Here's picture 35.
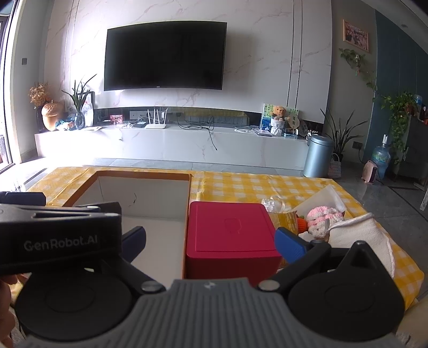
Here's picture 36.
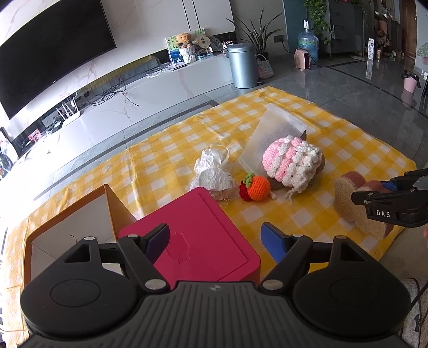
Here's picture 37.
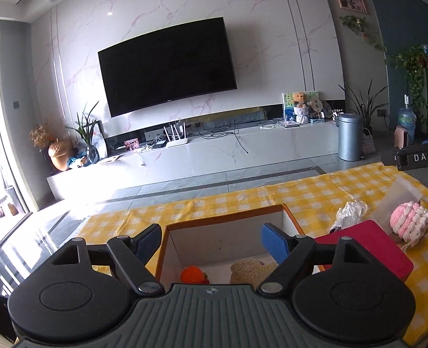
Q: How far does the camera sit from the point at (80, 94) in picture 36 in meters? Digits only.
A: 1.39
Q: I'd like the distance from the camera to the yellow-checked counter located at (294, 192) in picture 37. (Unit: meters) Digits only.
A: 0.59
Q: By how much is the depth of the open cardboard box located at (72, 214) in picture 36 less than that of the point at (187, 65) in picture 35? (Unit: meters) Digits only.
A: 1.36
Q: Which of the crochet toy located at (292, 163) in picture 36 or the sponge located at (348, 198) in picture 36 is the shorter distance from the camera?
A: sponge
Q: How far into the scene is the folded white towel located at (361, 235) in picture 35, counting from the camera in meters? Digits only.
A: 0.26
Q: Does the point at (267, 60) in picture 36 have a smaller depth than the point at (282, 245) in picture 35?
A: No.
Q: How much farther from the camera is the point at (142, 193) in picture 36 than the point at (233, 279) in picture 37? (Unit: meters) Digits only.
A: 0.09
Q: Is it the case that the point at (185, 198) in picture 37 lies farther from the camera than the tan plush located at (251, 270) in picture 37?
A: Yes.
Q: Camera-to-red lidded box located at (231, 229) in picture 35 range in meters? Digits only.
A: 0.26
